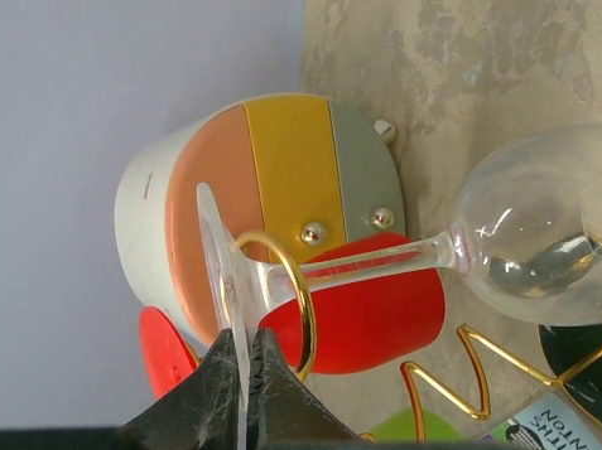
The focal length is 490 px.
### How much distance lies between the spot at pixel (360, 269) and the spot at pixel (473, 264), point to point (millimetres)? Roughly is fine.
39 mm

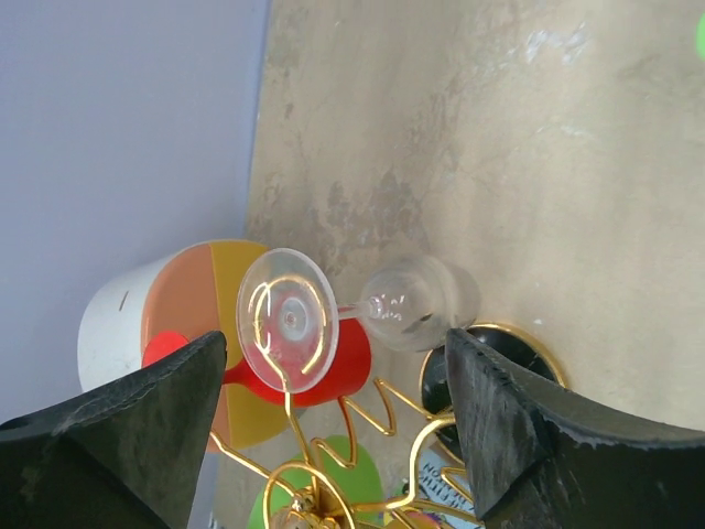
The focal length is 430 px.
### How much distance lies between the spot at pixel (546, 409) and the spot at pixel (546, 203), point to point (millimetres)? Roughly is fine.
388 mm

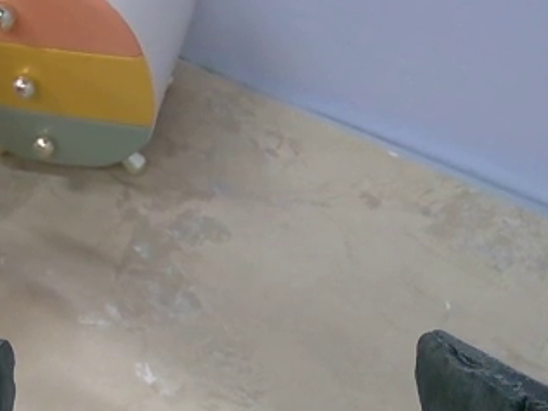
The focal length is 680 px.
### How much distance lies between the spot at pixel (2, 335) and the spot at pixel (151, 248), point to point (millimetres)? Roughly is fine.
164 mm

